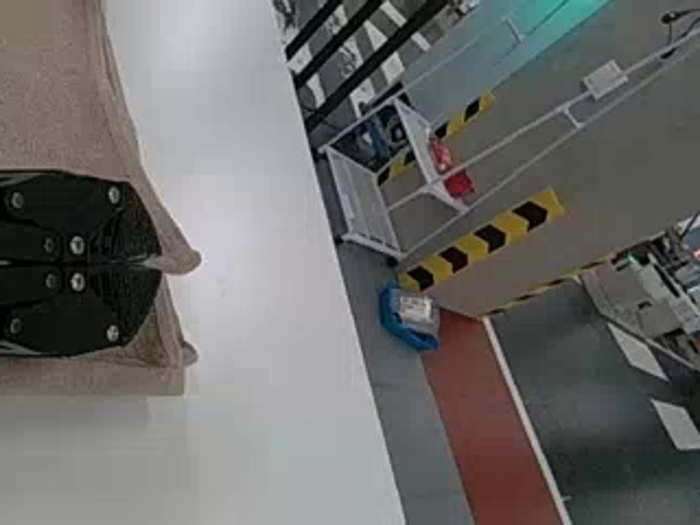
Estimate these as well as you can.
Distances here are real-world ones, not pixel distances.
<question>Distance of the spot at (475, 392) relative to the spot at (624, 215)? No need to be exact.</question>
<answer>around 3 ft</answer>
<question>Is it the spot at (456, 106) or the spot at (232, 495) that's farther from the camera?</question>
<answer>the spot at (456, 106)</answer>
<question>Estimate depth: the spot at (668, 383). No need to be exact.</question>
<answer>around 23 ft</answer>
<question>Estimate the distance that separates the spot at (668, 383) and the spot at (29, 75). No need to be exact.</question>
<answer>around 28 ft</answer>
